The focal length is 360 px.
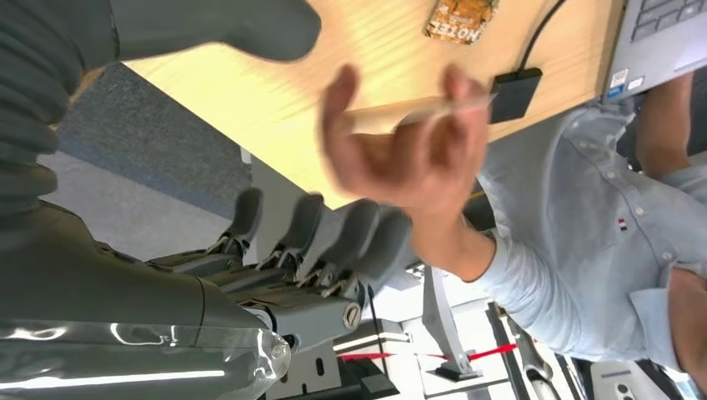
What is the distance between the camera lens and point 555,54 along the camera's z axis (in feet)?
1.23

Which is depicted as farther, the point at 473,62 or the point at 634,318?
the point at 634,318

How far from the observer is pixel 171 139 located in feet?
5.02

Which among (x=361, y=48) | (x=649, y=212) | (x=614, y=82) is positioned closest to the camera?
(x=361, y=48)

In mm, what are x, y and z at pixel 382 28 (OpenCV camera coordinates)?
(26, -151, 306)

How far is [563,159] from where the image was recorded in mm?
625

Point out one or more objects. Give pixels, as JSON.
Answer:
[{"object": "thin pale card", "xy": [418, 109]}]

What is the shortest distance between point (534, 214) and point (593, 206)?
8.5 cm

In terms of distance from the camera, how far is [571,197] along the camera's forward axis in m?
0.59

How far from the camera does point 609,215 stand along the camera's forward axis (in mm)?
549

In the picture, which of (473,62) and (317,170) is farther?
(317,170)

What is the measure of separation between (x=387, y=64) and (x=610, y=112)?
572 millimetres

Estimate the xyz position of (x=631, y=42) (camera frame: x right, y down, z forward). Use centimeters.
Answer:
(28.6, -16.7, 36.3)

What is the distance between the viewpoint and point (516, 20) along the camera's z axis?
0.33 m

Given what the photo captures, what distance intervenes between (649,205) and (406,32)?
1.598ft

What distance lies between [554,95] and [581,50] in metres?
0.06

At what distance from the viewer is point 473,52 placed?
348mm

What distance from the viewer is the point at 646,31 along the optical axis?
0.36 meters
